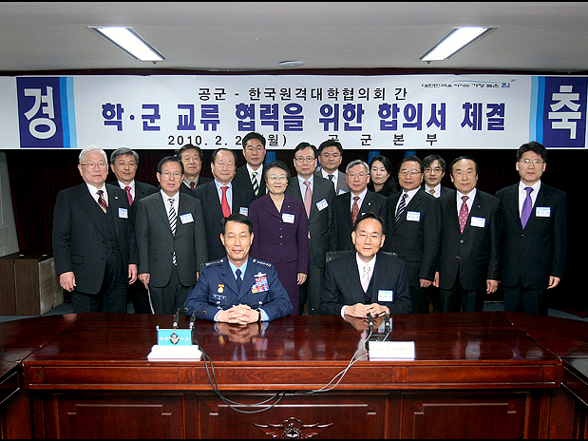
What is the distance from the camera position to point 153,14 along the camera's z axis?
293 centimetres

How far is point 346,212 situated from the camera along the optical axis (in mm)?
3768

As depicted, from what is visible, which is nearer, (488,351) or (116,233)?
(488,351)

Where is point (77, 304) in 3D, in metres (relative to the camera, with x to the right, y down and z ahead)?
(-1.57, 0.61, 3.39)

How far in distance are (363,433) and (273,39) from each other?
108 inches

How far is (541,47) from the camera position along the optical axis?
3.76 metres

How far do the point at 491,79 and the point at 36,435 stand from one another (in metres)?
4.43

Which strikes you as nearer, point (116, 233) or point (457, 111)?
point (116, 233)

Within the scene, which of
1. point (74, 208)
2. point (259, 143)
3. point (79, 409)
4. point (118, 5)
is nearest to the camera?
point (79, 409)

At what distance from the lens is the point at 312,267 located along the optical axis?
3825 mm

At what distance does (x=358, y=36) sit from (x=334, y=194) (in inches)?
48.4

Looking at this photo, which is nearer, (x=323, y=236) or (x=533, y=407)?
(x=533, y=407)

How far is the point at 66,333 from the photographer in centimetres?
230

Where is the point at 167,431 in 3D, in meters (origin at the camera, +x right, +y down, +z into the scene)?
(-0.55, 0.93, 2.04)

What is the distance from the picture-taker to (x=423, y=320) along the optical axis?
2461 mm

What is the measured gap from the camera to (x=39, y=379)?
1963 millimetres

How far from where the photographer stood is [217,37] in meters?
3.46

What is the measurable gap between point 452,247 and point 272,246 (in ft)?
4.45

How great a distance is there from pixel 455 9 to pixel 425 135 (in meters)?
1.67

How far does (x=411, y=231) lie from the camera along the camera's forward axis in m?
3.62

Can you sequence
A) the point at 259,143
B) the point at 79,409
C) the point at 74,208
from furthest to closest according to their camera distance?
the point at 259,143 > the point at 74,208 > the point at 79,409

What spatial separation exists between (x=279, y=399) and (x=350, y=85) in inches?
127

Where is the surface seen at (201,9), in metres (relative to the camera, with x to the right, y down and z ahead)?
(-0.56, -1.28, 2.83)
